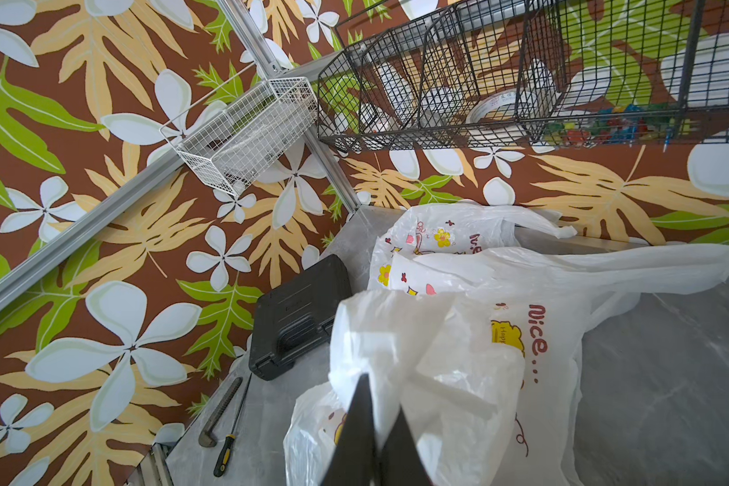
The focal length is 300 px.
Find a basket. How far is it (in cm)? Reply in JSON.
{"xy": [237, 144], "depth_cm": 55.0}
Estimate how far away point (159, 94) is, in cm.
57.7
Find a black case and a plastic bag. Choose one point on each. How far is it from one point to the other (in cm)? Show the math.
Black case: at (296, 311), depth: about 63.7 cm
Plastic bag: at (448, 228), depth: about 63.2 cm
Gap across the image: about 36.7 cm
Depth gap = 63.7 - 63.2 = 0.5 cm
Straight-line distance = sqrt(gap across the image^2 + depth gap^2) = sqrt(36.7^2 + 0.5^2) = 36.7 cm
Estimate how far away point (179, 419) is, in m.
0.684
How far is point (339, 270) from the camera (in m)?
0.679
